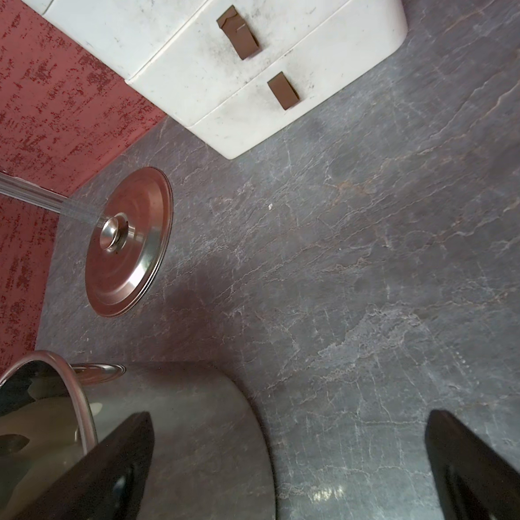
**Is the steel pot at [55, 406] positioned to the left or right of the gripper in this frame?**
left

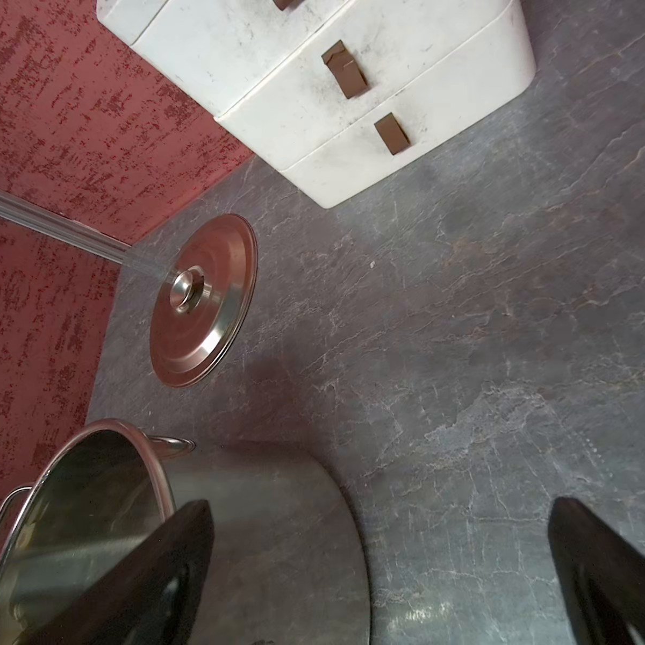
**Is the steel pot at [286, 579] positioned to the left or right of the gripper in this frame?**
left

